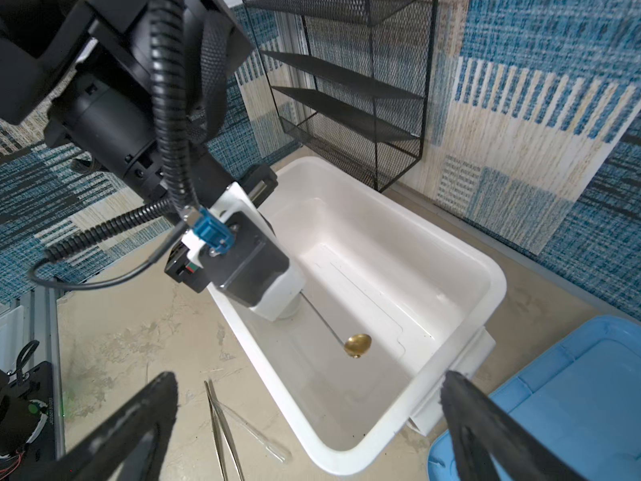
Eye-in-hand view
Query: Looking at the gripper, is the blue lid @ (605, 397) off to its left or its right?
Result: Right
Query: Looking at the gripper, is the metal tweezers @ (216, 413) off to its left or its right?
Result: Left
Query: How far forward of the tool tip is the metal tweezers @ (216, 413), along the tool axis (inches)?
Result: 7 inches
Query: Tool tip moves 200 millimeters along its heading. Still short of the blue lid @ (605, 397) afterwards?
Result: No
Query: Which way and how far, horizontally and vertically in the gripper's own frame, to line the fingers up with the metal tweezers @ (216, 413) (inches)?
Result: Left by 5 inches, then down by 12 inches
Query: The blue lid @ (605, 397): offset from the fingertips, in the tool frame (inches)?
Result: Right by 14 inches, then down by 8 inches, then forward by 6 inches
